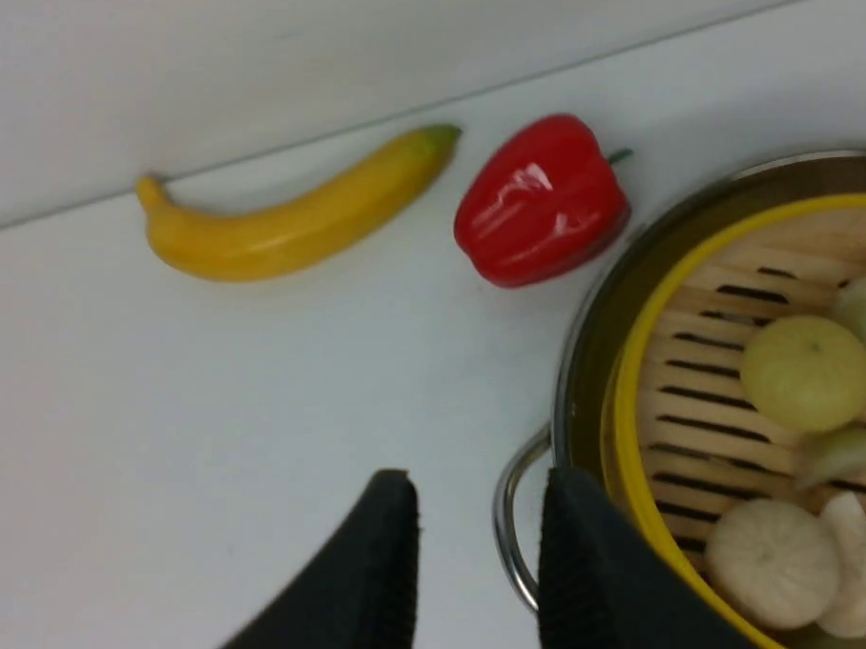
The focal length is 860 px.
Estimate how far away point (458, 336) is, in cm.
46.6
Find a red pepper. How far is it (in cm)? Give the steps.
Location: (543, 214)
Edges: (478, 272), (599, 151)
Apparent size = sqrt((599 - 478)^2 + (272 - 151)^2) = 171 px
Physical size: about 8.4 cm
Depth = focal length * physical size / apparent size = 860 * 8.4 / 171 = 42.2 cm
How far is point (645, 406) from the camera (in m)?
0.404
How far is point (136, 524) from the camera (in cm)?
44.6
